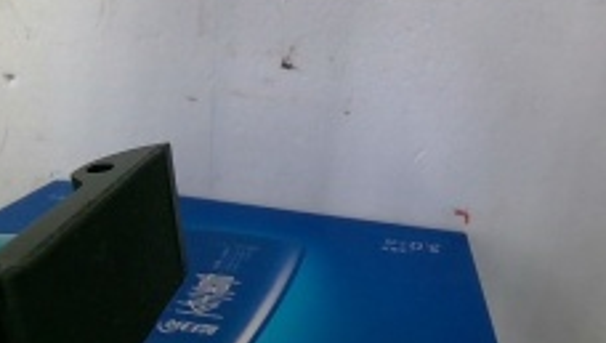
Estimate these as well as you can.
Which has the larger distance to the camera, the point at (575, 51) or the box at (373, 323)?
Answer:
The point at (575, 51), by depth.
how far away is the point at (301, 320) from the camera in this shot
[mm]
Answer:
Estimated at 239 millimeters.
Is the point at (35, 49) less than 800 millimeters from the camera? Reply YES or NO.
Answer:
YES
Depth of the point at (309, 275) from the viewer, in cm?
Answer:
27.7 centimeters from the camera.
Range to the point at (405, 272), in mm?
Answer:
Around 286 millimeters.
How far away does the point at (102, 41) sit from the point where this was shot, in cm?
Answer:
It's roughly 33.4 centimeters from the lens.
